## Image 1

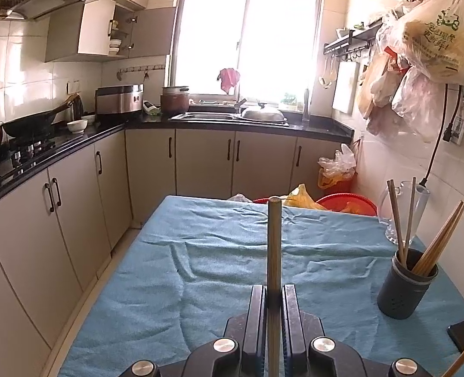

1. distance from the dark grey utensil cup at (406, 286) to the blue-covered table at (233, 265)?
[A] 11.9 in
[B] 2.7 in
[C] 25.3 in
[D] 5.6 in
A
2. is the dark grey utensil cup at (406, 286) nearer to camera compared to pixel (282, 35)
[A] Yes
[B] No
A
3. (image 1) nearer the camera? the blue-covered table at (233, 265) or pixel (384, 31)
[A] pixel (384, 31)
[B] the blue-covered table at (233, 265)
B
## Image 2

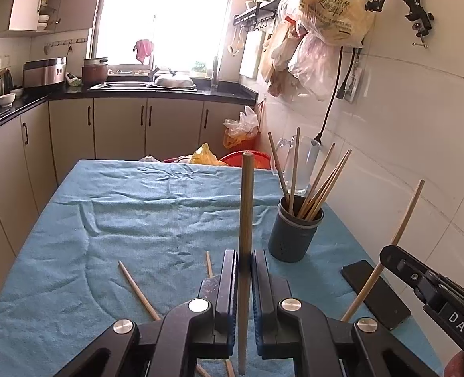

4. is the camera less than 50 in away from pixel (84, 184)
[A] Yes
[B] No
A
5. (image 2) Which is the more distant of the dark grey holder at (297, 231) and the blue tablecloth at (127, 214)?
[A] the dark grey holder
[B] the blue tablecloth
B
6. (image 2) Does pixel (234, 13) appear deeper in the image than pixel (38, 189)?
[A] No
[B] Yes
B
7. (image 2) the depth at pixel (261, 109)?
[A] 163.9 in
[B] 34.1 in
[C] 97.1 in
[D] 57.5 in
D
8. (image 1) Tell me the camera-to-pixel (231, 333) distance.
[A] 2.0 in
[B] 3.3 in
B
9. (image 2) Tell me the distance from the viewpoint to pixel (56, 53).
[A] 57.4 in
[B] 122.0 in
A
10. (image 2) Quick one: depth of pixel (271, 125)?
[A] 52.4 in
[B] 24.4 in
A
